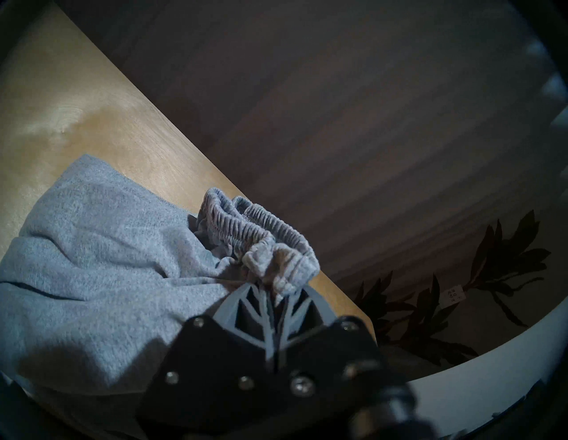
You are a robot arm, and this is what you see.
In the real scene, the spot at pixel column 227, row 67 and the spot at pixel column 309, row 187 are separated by 21.9 in, point to point.
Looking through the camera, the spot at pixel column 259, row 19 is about 23.3 in away.
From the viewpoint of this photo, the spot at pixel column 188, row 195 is 10.4 in away.
